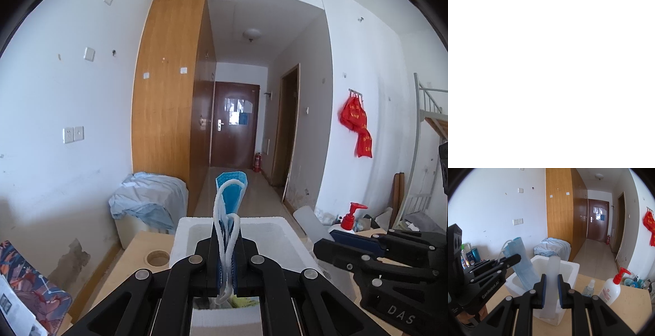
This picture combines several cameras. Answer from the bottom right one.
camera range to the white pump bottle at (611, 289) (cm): 17.7
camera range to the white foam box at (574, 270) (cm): 22.7
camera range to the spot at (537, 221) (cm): 137.3
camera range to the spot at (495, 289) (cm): 7.6
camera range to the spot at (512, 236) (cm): 102.9
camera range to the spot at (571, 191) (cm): 105.6
